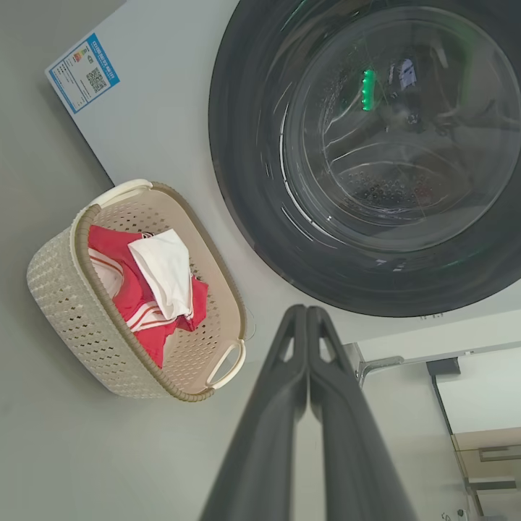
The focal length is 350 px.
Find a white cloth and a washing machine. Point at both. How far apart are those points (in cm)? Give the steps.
White cloth: pixel (160, 252), depth ≈ 48.5 cm
Washing machine: pixel (440, 160), depth ≈ 48.7 cm
Gap in the image plane ≈ 40.8 cm
Depth gap = 48.7 − 48.5 = 0.2 cm
Distance = √(gap in the image plane² + depth gap²) = √(40.8² + 0.2²) = 40.8 cm
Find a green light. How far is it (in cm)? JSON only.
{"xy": [369, 73], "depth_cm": 47.0}
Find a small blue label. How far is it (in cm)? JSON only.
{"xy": [83, 74], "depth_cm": 49.1}
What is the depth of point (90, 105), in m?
0.508
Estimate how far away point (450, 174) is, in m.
0.485
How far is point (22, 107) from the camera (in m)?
0.447
